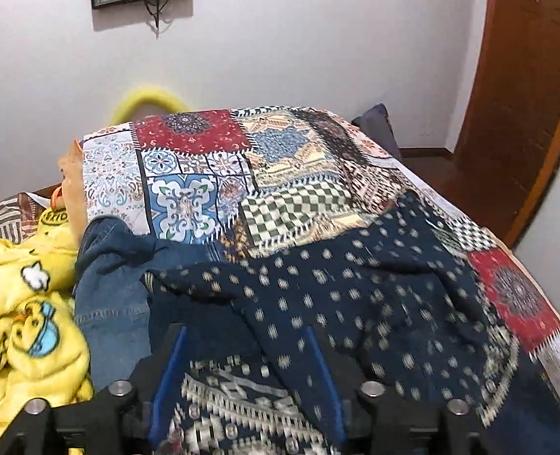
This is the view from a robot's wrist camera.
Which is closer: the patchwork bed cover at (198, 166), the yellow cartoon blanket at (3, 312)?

the yellow cartoon blanket

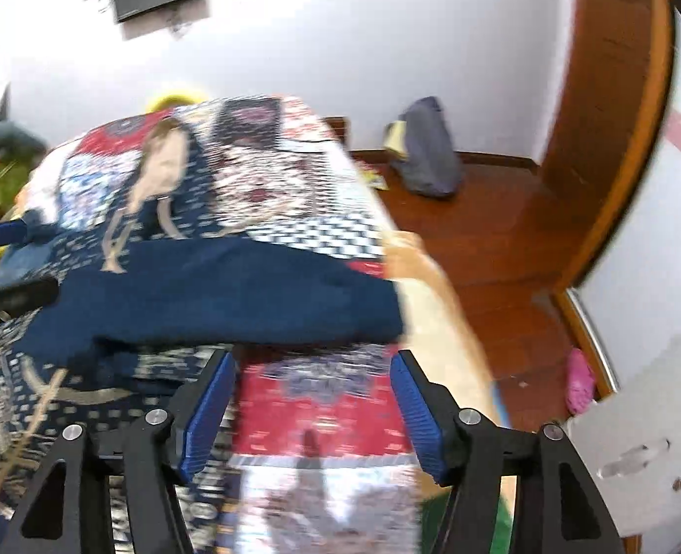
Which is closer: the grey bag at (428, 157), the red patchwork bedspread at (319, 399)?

the red patchwork bedspread

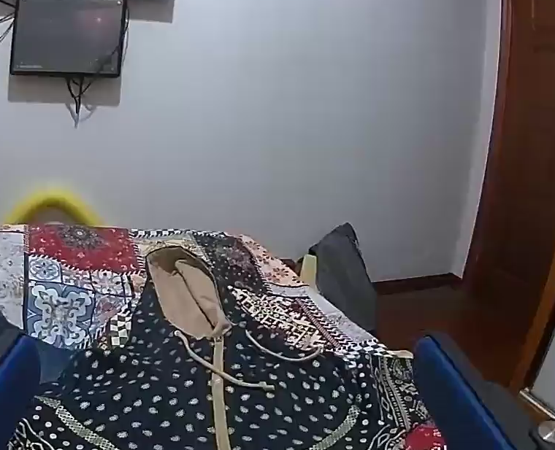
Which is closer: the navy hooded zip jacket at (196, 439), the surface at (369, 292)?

the navy hooded zip jacket at (196, 439)

